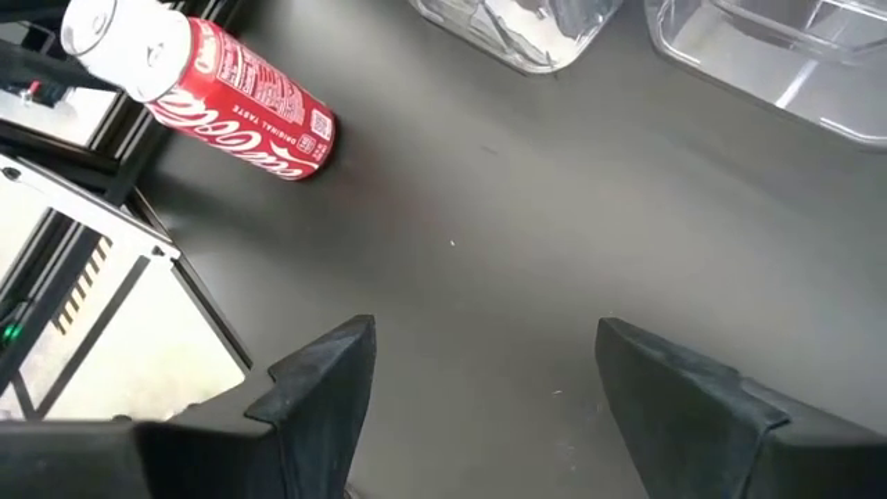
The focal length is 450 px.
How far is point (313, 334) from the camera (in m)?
0.328
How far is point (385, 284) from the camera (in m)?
0.309
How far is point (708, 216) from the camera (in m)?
0.235
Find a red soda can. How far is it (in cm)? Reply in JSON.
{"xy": [236, 97], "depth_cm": 26.0}
